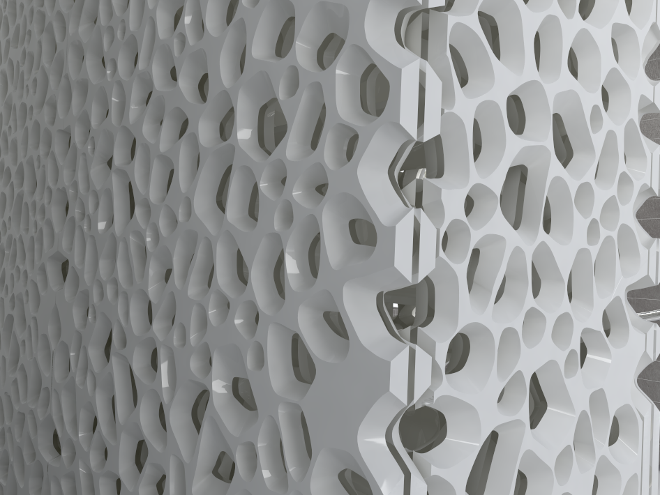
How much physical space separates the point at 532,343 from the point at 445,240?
34 cm

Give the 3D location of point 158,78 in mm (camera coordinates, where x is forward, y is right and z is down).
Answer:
(2035, -564, -557)

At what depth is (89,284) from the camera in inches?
95.1

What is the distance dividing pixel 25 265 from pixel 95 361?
1.03 m

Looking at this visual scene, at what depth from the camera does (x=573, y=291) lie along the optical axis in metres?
1.71

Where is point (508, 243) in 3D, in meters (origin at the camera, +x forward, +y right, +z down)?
(1.42, 0.41, -0.01)

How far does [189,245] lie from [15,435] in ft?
6.41

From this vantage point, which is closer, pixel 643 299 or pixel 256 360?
pixel 256 360

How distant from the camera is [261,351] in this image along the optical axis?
5.11 feet

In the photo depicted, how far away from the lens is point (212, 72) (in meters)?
1.74

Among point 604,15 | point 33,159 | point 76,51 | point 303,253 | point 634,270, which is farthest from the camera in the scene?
point 33,159

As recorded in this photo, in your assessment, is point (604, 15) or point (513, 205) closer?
point (513, 205)

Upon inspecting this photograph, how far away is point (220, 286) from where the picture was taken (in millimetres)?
1657

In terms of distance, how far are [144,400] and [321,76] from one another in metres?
1.23

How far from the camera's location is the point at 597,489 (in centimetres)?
182

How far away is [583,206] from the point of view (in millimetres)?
1691

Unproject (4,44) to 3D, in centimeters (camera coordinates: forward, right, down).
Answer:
(361, -190, -119)

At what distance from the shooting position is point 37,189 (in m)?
2.99

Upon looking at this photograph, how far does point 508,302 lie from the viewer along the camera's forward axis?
4.84 feet

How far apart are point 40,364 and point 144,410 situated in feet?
3.64

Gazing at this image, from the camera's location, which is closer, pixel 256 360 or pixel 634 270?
pixel 256 360

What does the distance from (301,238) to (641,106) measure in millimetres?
1220

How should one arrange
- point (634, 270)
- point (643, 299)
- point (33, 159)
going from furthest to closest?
point (643, 299) → point (33, 159) → point (634, 270)
